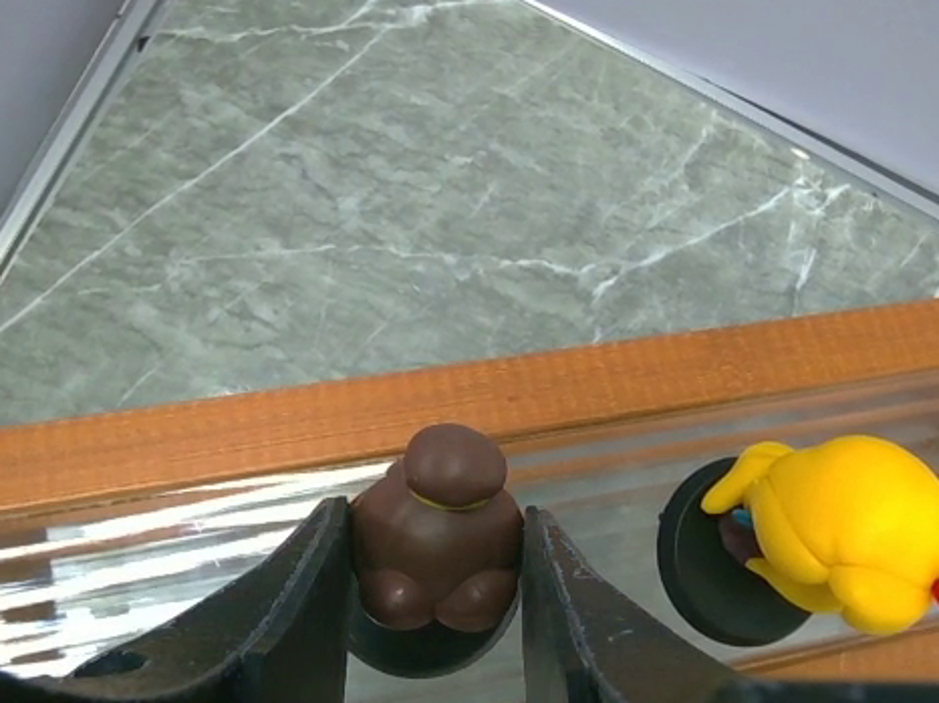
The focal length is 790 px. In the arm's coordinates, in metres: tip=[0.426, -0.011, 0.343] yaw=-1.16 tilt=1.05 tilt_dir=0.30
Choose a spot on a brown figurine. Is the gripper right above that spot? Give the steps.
Brown figurine: at (436, 526)
Going straight down, the gripper lands at: (445, 523)
Offset right in the image ≈ -0.004 m
Offset up in the image ≈ -0.001 m
Image right, in the arm's axes = (cos(yaw), sin(yaw)) = (cos(-1.16), sin(-1.16)) = (0.399, -0.917)
Image up, in the arm's axes = (-sin(yaw), cos(yaw)) = (0.917, 0.399)
Move = offset right * image right + offset up * image up = -0.004 * (0.399, -0.917) + (-0.001) * (0.917, 0.399) = (-0.003, 0.003) m
New position = tip + move = (0.426, -0.011) + (-0.003, 0.003) = (0.423, -0.008) m
Distance to move = sqrt((-0.003)^2 + 0.003^2) = 0.004 m
Lined up (within 0.02 m)? 0.004 < 0.02, so yes
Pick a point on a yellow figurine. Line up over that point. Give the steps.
Yellow figurine: at (853, 520)
Going straight down, the gripper lands at: (445, 523)
Offset right in the image ≈ 0.071 m
Offset up in the image ≈ 0.001 m
Image right, in the arm's axes = (cos(yaw), sin(yaw)) = (cos(-1.16), sin(-1.16)) = (0.399, -0.917)
Image up, in the arm's axes = (-sin(yaw), cos(yaw)) = (0.917, 0.399)
Move = offset right * image right + offset up * image up = 0.071 * (0.399, -0.917) + 0.001 * (0.917, 0.399) = (0.029, -0.065) m
New position = tip + move = (0.426, -0.011) + (0.029, -0.065) = (0.455, -0.076) m
Distance to move = sqrt(0.029^2 + (-0.065)^2) = 0.071 m
Lined up before moving (within 0.02 m)? 0.071 >= 0.02, so no
